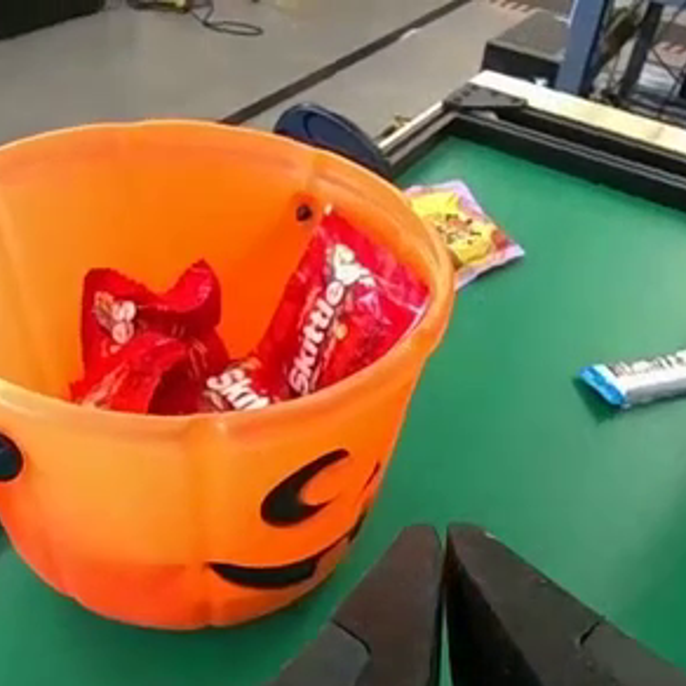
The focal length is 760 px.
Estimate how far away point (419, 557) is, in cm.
9.2
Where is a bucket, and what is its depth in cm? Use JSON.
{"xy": [182, 518], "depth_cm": 21.5}
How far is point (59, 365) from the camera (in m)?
0.33
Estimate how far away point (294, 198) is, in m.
0.31
